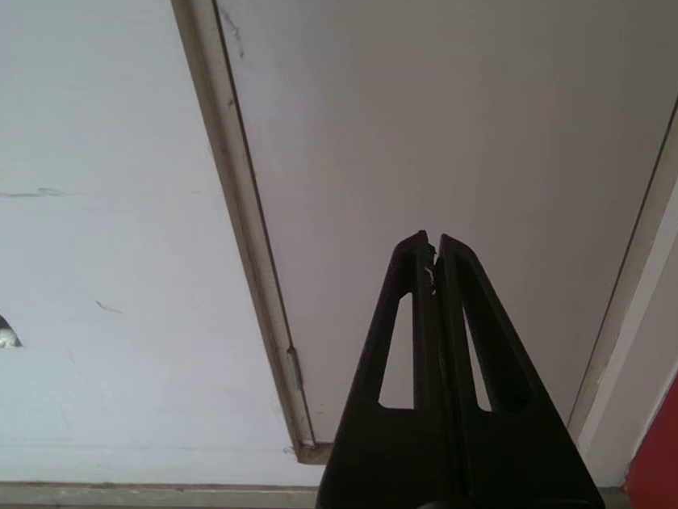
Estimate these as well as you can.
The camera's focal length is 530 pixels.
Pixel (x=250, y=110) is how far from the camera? 707 millimeters or so.
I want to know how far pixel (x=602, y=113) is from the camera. The depth is 645 millimeters.
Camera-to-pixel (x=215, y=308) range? Somewhere near 939 millimeters.
